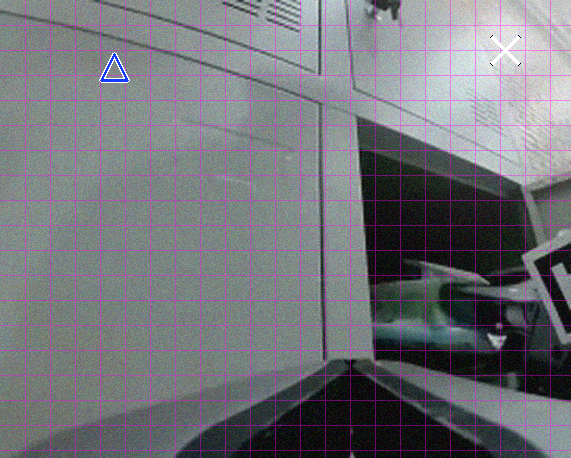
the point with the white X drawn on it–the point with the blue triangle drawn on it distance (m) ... 2.52
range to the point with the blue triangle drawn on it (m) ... 0.17
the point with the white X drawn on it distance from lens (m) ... 1.72
